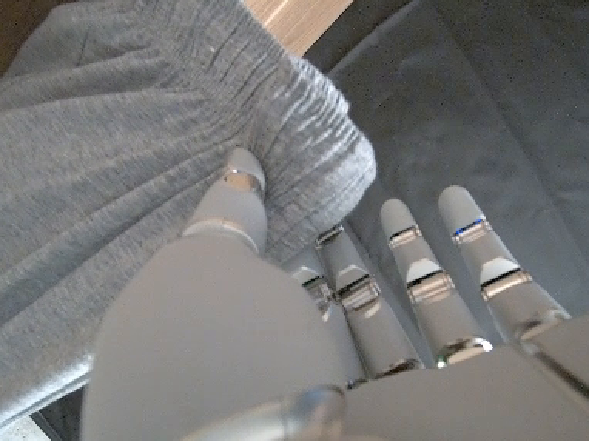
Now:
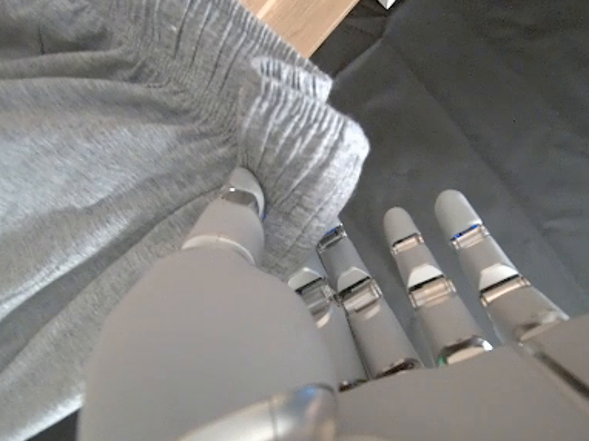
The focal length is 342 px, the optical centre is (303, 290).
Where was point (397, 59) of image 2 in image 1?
[436, 16]
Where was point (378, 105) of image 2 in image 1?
[414, 64]
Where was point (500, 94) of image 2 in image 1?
[534, 63]
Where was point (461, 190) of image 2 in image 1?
[486, 158]
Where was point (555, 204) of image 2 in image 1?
[571, 177]
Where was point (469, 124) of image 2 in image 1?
[500, 91]
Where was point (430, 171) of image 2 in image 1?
[458, 137]
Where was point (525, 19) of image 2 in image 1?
out of view
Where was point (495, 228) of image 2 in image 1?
[513, 197]
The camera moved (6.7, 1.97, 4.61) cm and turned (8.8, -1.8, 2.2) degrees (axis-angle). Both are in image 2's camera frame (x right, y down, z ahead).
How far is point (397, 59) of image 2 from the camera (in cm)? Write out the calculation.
Match in image 1: (436, 16)
Lens distortion: small, but non-square pixels can throw off triangulation
Estimated depth ≈ 55.8 cm
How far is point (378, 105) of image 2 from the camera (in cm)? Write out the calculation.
Match in image 1: (414, 64)
Lens distortion: small, but non-square pixels can throw off triangulation
Estimated depth ≈ 56.5 cm
